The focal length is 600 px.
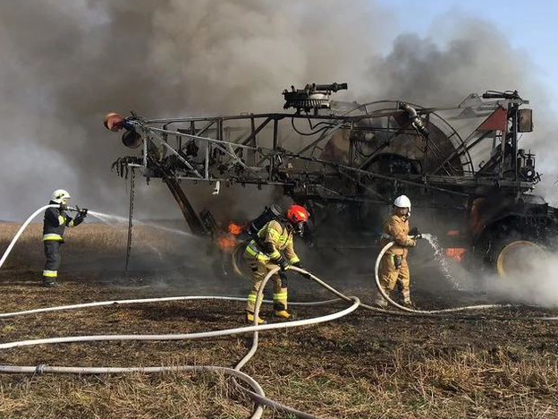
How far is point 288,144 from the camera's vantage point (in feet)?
42.4

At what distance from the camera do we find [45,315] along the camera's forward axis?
8.42 meters

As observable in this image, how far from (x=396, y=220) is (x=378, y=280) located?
110 cm

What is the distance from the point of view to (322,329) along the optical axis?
7180 mm

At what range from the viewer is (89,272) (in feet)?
45.2

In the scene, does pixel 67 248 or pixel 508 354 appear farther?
pixel 67 248

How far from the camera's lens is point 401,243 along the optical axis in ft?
28.8

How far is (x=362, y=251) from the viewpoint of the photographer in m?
12.0

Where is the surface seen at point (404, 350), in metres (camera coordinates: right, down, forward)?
(1.28, 1.43, 6.01)

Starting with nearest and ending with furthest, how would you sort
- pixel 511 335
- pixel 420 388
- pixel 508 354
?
1. pixel 420 388
2. pixel 508 354
3. pixel 511 335

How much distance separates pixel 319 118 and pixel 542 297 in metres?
5.40

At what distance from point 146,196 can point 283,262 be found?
8.99 m

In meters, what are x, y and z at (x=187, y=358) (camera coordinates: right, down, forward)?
(-0.85, 1.40, 5.71)

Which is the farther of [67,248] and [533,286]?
[67,248]

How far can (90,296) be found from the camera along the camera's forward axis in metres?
10.1

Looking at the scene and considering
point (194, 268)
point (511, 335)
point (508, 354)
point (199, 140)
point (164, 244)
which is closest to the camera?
point (508, 354)

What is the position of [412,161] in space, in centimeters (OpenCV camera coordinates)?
(273, -98, 1206)

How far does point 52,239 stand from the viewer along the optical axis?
36.6 ft

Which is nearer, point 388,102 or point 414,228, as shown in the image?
point 414,228

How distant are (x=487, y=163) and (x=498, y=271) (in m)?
2.29

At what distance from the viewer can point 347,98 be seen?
49.0ft

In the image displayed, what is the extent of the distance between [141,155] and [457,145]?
638 cm

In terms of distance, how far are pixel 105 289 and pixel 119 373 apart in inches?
233
